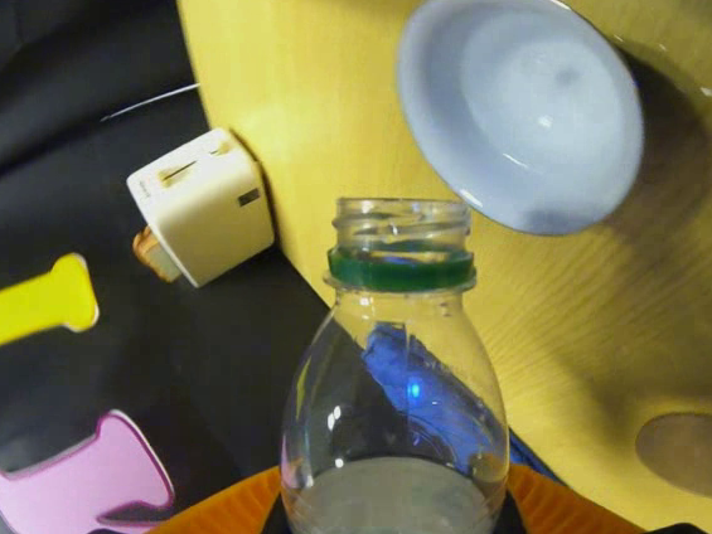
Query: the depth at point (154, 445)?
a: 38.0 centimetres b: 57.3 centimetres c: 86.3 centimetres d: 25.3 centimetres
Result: a
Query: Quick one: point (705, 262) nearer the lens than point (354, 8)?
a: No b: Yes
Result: b
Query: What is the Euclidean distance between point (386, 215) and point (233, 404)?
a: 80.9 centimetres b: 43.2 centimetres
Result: b
